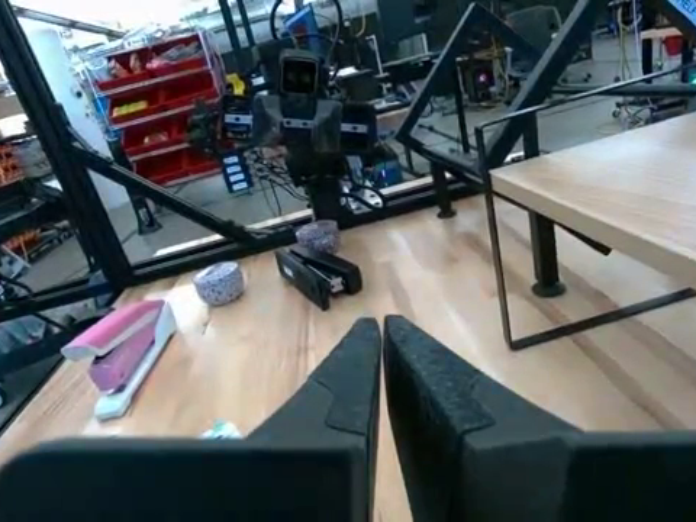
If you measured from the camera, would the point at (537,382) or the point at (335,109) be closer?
The point at (537,382) is nearer the lens.

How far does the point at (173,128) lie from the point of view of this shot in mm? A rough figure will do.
It's roughly 4786mm from the lens.

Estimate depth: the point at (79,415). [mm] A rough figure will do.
The camera is 444mm from the point at (79,415).

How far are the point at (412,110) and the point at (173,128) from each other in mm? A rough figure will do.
It comes to 4689mm.

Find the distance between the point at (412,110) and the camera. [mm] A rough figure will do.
The camera is 649mm from the point at (412,110).

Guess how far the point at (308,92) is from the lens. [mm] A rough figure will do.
About 573mm.

